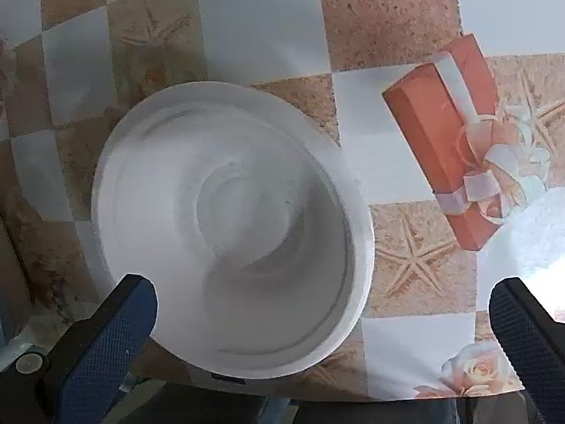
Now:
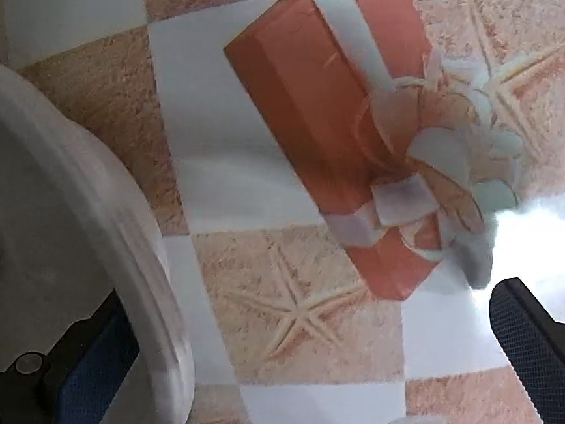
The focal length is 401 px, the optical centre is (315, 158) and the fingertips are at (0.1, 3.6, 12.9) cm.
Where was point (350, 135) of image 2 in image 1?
[453, 147]
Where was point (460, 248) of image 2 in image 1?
[513, 217]
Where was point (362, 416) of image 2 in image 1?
[444, 343]
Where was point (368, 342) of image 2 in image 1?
[454, 282]
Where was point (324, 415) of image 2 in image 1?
[417, 343]
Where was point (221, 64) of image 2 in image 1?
[380, 102]
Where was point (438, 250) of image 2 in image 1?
[500, 217]
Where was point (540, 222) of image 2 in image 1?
[560, 202]
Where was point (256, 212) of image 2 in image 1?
[394, 193]
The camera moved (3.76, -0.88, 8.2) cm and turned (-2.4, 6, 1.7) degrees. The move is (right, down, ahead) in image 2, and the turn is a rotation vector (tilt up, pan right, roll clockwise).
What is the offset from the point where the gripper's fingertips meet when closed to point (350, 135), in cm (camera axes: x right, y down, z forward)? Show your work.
Match in image 1: (453, 147)
Lens distortion: too large to triangulate
Estimated depth ~ 11.3 cm
Right of the camera = (x - centre x) * depth / focal length = (350 - 315) * 11.3 / 401 = 1.0 cm
Down from the camera = (y - centre y) * depth / focal length = (135 - 158) * 11.3 / 401 = -0.6 cm
Offset = (right, down, depth) - fingertips = (1.0, -0.6, 11.3) - (0.1, 3.6, 12.9) = (0.9, -4.2, -1.6) cm
Between the fingers? no
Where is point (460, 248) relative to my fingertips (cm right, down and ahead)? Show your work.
Match in image 1: (513, 217)
Lens distortion: large, but it has little effect on this depth
Without the rotation = (513, 217) rotated by (2.4, -6, -1.7) degrees = (464, 193)
Parallax in y = 193 - 248 = -55 px
Pixels from centre = 193 - 158 = 35 px
Depth = (focal length * move down - pixels from centre * move ahead) / parallax = (401 * (-0.88) - 35 * 8.2) / (-55) = (-352.88 - 287) / (-55) = -639.88 / (-55) = 11.6 cm
Right of the camera ~ 4.5 cm
Down from the camera ~ 2.8 cm
Offset = (right, down, depth) - fingertips = (4.5, 2.8, 11.6) - (0.1, 3.6, 12.9) = (4.4, -0.8, -1.3) cm
Between the fingers? maybe
